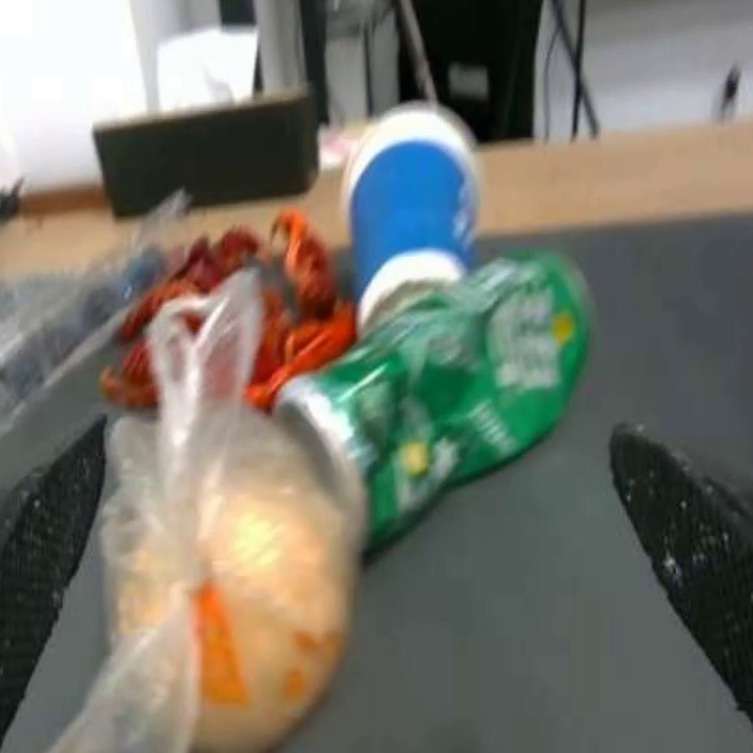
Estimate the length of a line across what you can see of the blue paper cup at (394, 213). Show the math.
Physical span ≈ 7.9 cm
Edges: (348, 220), (477, 203)
Apparent span = sqrt((477 - 348)^2 + (220 - 203)^2) = 130 px
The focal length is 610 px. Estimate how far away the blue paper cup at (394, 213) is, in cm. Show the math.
Distance = focal length * physical span / apparent span = 610 * 7.9 / 130 = 37.1 cm
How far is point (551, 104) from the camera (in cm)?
223.4
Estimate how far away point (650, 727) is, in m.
0.171
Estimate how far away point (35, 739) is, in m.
0.204
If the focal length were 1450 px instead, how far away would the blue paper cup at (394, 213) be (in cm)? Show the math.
Distance = focal length * physical span / apparent span = 1450 * 7.9 / 130 = 88.1 cm
